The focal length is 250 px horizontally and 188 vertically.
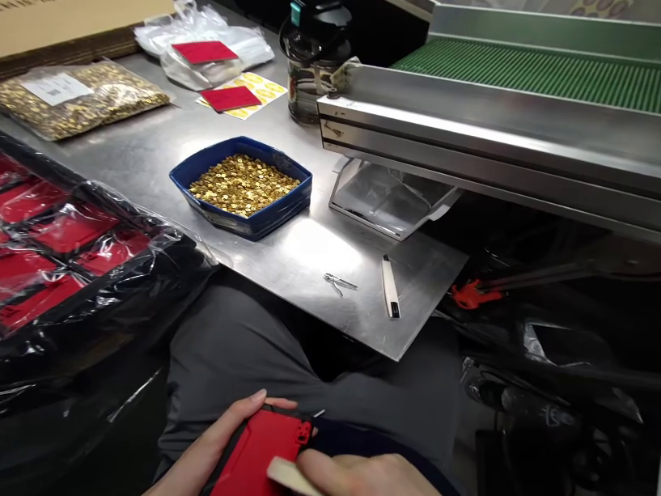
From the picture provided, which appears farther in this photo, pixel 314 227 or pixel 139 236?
pixel 314 227

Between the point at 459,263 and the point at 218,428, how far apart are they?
457mm

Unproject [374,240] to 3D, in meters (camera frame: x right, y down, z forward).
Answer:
(0.083, -0.017, 0.463)

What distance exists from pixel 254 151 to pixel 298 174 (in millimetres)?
92

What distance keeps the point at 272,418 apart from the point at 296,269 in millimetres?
247

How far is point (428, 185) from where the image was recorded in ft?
1.606

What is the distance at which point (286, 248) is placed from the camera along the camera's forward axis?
1.422ft

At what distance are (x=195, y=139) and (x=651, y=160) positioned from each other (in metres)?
0.645

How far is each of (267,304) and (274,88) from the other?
24.40 inches

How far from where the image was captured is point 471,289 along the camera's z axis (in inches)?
19.26

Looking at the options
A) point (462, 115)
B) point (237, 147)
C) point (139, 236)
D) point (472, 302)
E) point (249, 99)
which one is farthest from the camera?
point (249, 99)

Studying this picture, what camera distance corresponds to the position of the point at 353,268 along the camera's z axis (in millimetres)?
424

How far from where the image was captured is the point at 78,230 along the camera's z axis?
36.4cm

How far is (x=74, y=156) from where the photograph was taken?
0.465 metres

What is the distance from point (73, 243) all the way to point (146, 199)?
13.4cm

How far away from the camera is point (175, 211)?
43.8 centimetres

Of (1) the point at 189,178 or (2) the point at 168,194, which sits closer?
(1) the point at 189,178

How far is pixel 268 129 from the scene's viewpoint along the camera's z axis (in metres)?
0.549

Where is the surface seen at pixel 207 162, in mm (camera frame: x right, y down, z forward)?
(-189, -175, 415)

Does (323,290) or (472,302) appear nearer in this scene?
(323,290)

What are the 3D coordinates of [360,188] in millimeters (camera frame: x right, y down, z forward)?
(59, -151, 489)

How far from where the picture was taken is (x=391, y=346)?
1.209ft

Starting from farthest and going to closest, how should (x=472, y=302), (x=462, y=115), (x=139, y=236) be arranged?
(x=472, y=302) > (x=139, y=236) > (x=462, y=115)
